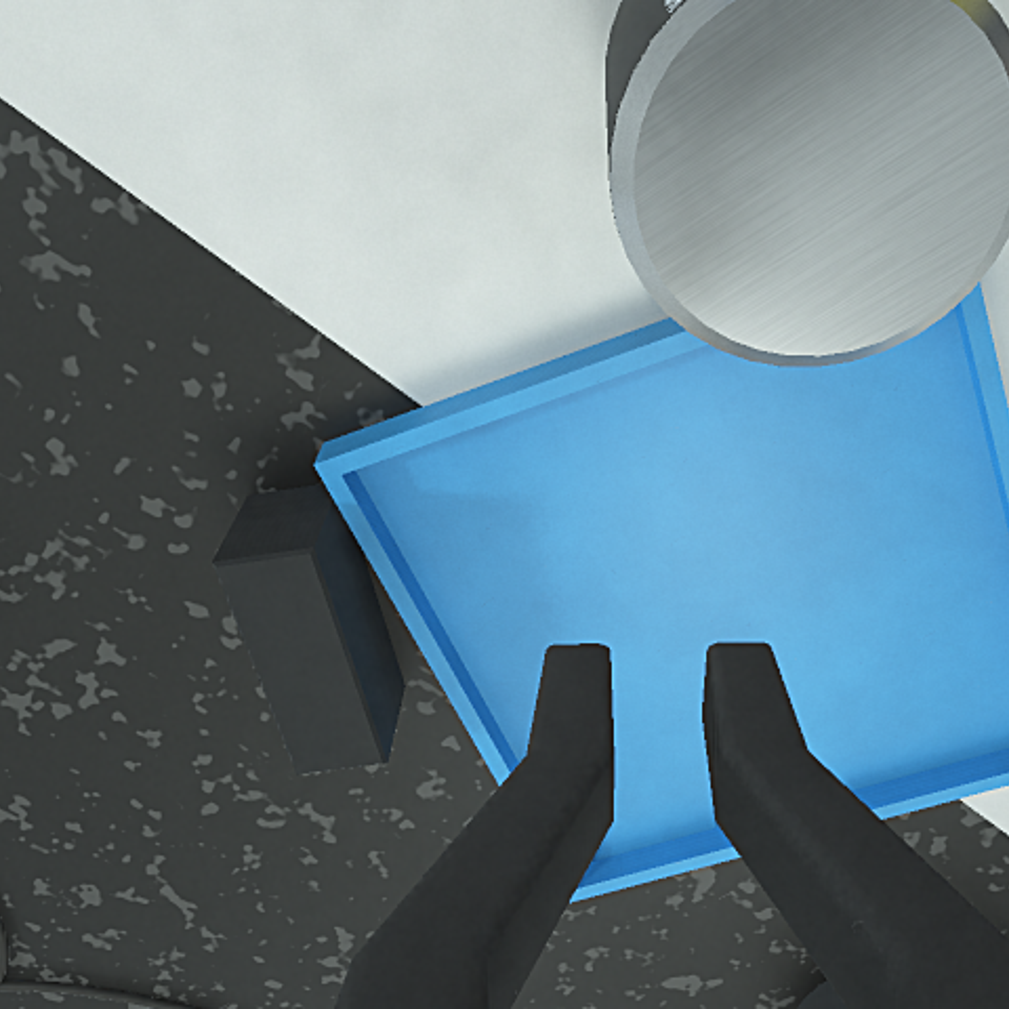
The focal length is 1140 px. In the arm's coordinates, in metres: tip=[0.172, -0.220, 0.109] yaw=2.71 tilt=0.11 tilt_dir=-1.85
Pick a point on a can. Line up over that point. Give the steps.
Can: at (814, 165)
Where the gripper would land: (625, 249)
Error right in the picture ~ 0.029 m
Error up in the picture ~ 0.049 m
Picture right, in the arm's axes = (cos(yaw), sin(yaw)) = (cos(2.71), sin(2.71)) = (-0.908, 0.418)
Picture up, in the arm's axes = (-sin(yaw), cos(yaw)) = (-0.418, -0.908)
Move = error right * picture right + error up * picture up = 0.029 * (-0.908, 0.418) + 0.049 * (-0.418, -0.908) = (-0.047, -0.032) m
Target = tip + move = (0.172, -0.220) + (-0.047, -0.032) = (0.125, -0.252) m
Length of the move = sqrt((-0.047)**2 + (-0.032)**2) = 0.057 m
Lined up already (within 0.02 m)? 0.057 >= 0.02, so no
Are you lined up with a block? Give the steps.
Block: at (312, 629)
Where the gripper would land: (625, 249)
Error right in the picture ~ -0.090 m
Error up in the picture ~ -0.100 m
Picture right, in the arm's axes = (cos(yaw), sin(yaw)) = (cos(2.71), sin(2.71)) = (-0.908, 0.418)
Picture up, in the arm's axes = (-sin(yaw), cos(yaw)) = (-0.418, -0.908)
Move = error right * picture right + error up * picture up = -0.090 * (-0.908, 0.418) + (-0.100) * (-0.418, -0.908) = (0.124, 0.053) m
Target = tip + move = (0.172, -0.220) + (0.124, 0.053) = (0.296, -0.167) m
Length of the move = sqrt(0.124**2 + 0.053**2) = 0.135 m
Lined up (within 0.02 m)? 0.135 >= 0.02, so no
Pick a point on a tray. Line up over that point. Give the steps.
Tray: at (730, 539)
Where the gripper would land: (625, 249)
Error right in the picture ~ 0.034 m
Error up in the picture ~ -0.092 m
Picture right, in the arm's axes = (cos(yaw), sin(yaw)) = (cos(2.71), sin(2.71)) = (-0.908, 0.418)
Picture up, in the arm's axes = (-sin(yaw), cos(yaw)) = (-0.418, -0.908)
Move = error right * picture right + error up * picture up = 0.034 * (-0.908, 0.418) + (-0.092) * (-0.418, -0.908) = (0.008, 0.098) m
Target = tip + move = (0.172, -0.220) + (0.008, 0.098) = (0.180, -0.122) m
Length of the move = sqrt(0.008**2 + 0.098**2) = 0.098 m
Lined up already (within 0.02 m)? 0.098 >= 0.02, so no
